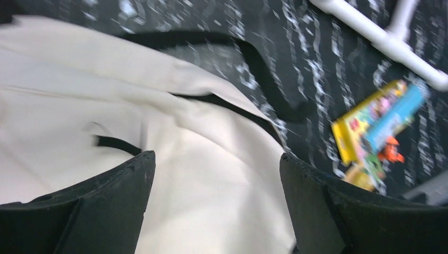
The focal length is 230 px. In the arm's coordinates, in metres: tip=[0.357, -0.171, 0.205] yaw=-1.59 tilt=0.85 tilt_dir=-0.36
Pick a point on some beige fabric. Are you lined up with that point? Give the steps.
Beige fabric: pixel (211, 175)
Going straight down, the gripper lands at: (179, 135)
Gap right in the image ≈ 0.038 m
Gap up in the image ≈ -0.050 m
Image right, in the arm's axes = (cos(yaw), sin(yaw)) = (cos(-1.59), sin(-1.59)) = (-0.019, -1.000)
Image up, in the arm's axes = (-sin(yaw), cos(yaw)) = (1.000, -0.019)
Move = gap right × image right + gap up × image up = 0.038 × (-0.019, -1.000) + (-0.050) × (1.000, -0.019) = (-0.051, -0.037) m
Goal = tip + move = (0.357, -0.171) + (-0.051, -0.037) = (0.306, -0.208) m
Distance to move = √((-0.051)² + (-0.037)²) = 0.063 m
Lined up (within 0.02 m)? 0.063 ≥ 0.02, so no
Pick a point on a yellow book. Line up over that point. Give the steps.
Yellow book: pixel (376, 116)
Going straight down, the gripper lands at: (179, 135)
Gap right in the image ≈ 0.391 m
Gap up in the image ≈ 0.017 m
Image right, in the arm's axes = (cos(yaw), sin(yaw)) = (cos(-1.59), sin(-1.59)) = (-0.019, -1.000)
Image up, in the arm's axes = (-sin(yaw), cos(yaw)) = (1.000, -0.019)
Move = gap right × image right + gap up × image up = 0.391 × (-0.019, -1.000) + 0.017 × (1.000, -0.019) = (0.010, -0.391) m
Goal = tip + move = (0.357, -0.171) + (0.010, -0.391) = (0.367, -0.562) m
Distance to move = √(0.010² + (-0.391)²) = 0.391 m
Lined up already (within 0.02 m)? 0.391 ≥ 0.02, so no
